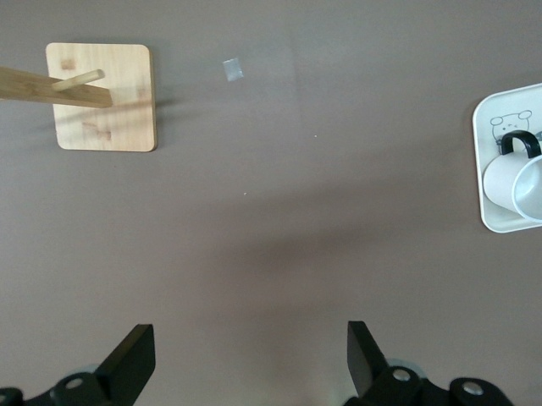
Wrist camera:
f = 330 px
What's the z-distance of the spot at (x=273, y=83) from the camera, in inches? ~19.7 inches
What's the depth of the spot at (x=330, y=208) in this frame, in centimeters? ~54.1 centimeters
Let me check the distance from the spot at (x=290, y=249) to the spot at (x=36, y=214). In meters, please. ~0.447 meters
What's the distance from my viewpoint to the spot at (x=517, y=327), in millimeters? ~573 millimeters
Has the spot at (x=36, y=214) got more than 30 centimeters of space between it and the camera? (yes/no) yes
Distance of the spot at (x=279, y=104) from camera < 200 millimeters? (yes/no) no
